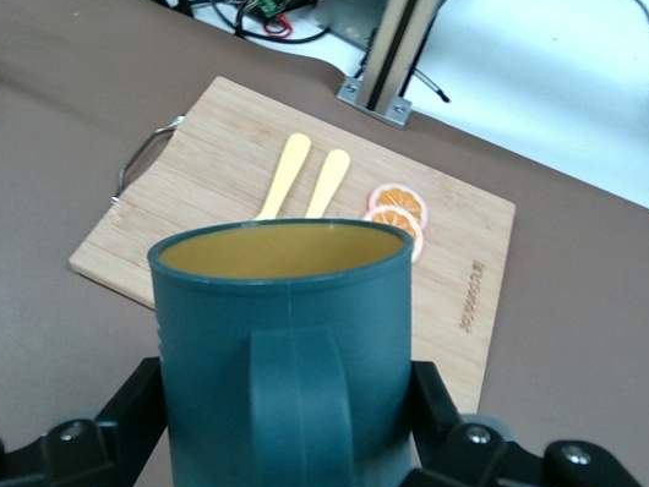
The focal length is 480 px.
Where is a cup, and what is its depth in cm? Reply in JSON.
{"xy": [283, 313], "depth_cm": 10.5}
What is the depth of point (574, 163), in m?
0.556
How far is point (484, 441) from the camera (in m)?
0.106
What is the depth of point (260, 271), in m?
0.166
